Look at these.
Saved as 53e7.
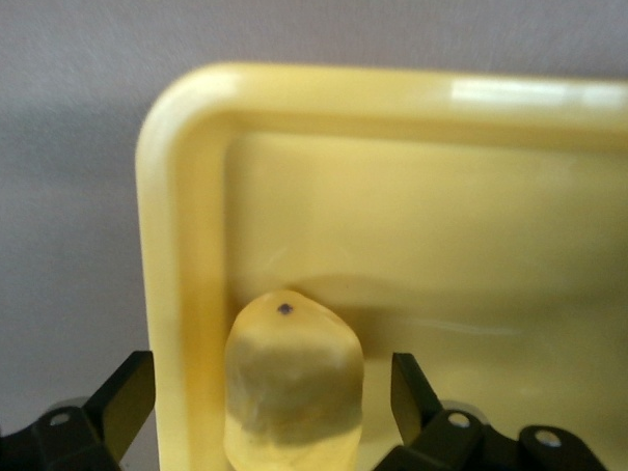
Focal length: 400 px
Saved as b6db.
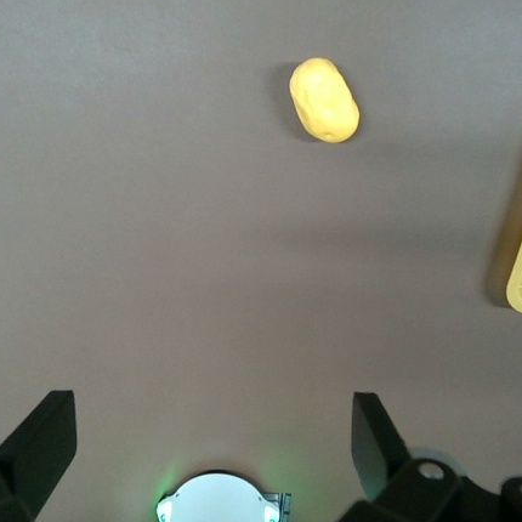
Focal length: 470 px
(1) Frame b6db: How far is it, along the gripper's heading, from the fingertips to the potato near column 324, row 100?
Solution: Something like 32.1 centimeters.
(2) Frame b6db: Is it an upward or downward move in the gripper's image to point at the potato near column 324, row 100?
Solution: That's a move up.
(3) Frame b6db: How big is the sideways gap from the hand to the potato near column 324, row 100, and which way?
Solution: Looks like 9.0 centimeters right.
